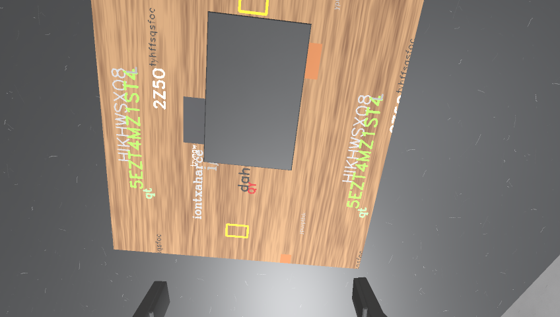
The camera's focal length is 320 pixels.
From the lens, the box at (253, 89) is about 0.27 m away.
The camera is separated from the spot at pixel (22, 303) by 0.45 m.
The spot at pixel (271, 201) sits 0.40 m from the camera.
Measured point to point, the box at (253, 89) and the spot at pixel (504, 251) are 0.41 m apart.
Looking through the camera, the spot at pixel (242, 292) is about 0.45 m away.
The segment joining the spot at pixel (142, 180) and the spot at pixel (242, 292) has a length of 0.21 m.
Checking the spot at pixel (514, 15) against the spot at pixel (504, 251), the farther from the camera turns out to be the spot at pixel (504, 251).
